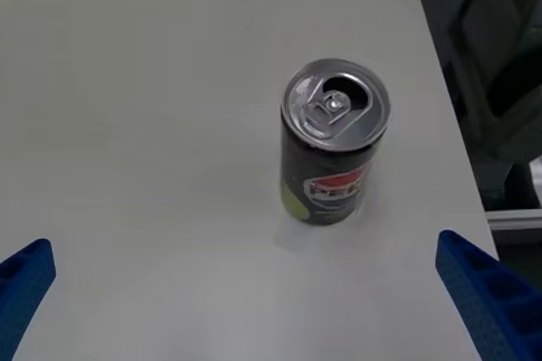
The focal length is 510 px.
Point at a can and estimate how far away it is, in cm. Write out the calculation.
Location: (333, 125)
Endpoints: (283, 141), (379, 143)
Size in pixels = √((379 − 283)² + (143 − 141)²) = 96 px
Real size ≈ 4.6 cm
Depth = focal length × real size ÷ size in pixels = 510 × 4.6 ÷ 96 = 24.4 cm
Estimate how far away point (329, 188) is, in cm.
26.6
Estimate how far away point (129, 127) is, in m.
0.362
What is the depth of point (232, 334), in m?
0.283
